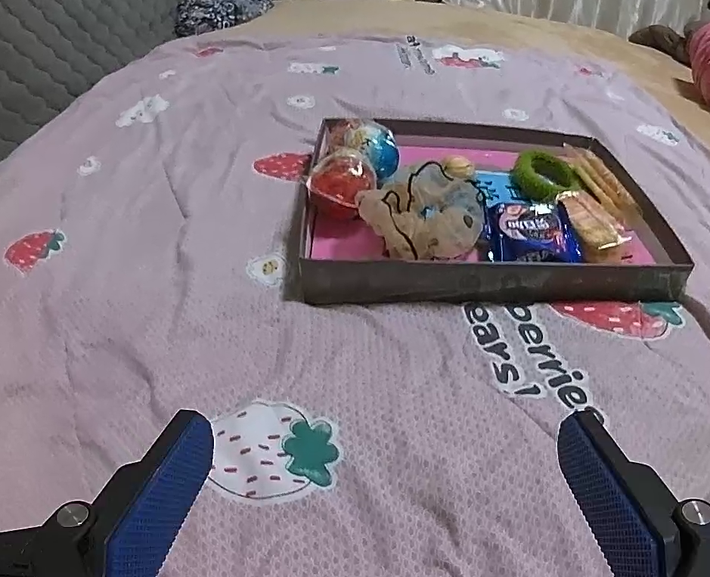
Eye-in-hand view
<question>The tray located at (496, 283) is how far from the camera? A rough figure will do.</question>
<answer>Around 32 centimeters.</answer>
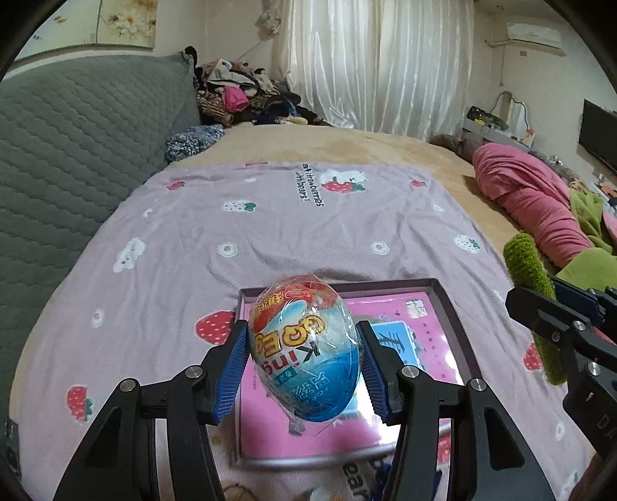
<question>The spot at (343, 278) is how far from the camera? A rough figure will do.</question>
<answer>Around 40 centimeters.</answer>
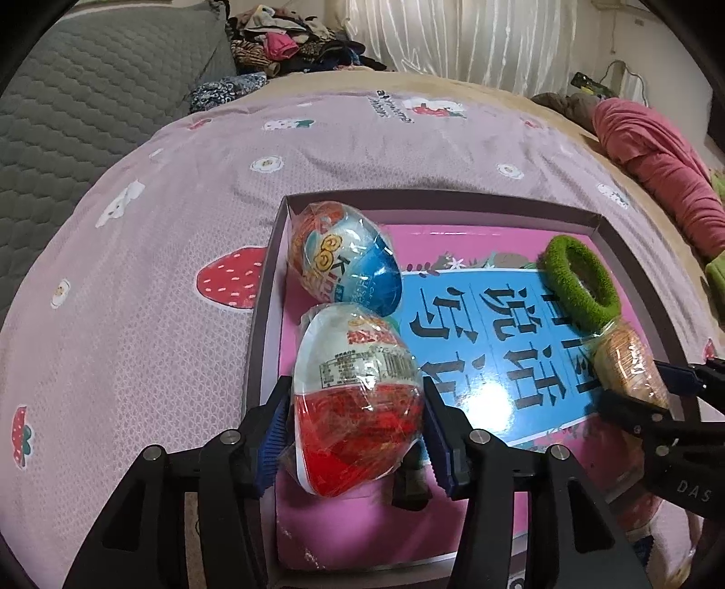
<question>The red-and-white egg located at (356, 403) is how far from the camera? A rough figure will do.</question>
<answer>Around 9 centimeters.</answer>
